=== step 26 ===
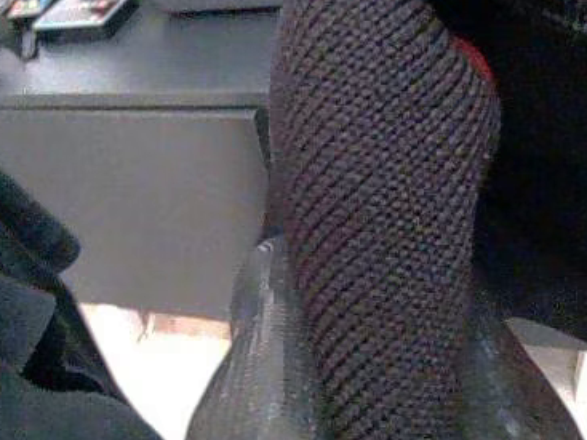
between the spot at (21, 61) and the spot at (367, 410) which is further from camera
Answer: The spot at (21, 61)
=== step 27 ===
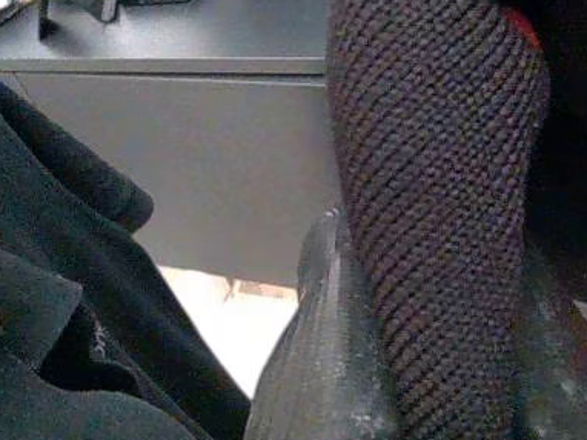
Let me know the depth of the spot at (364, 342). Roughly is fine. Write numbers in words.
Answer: Six centimetres
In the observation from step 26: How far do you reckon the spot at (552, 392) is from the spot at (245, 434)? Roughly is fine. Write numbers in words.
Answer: Three centimetres
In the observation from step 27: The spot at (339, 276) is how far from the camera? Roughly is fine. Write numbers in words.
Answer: Seven centimetres
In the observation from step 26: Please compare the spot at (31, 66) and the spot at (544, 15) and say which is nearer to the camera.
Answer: The spot at (544, 15)
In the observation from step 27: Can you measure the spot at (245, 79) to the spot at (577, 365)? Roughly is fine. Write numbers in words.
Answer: Fifty-one centimetres
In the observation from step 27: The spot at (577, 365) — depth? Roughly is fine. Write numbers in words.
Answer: Six centimetres
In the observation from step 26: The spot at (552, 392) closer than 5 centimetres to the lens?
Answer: Nope
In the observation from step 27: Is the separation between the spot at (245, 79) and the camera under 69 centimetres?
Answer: Yep
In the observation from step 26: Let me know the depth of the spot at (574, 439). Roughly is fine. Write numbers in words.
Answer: Six centimetres
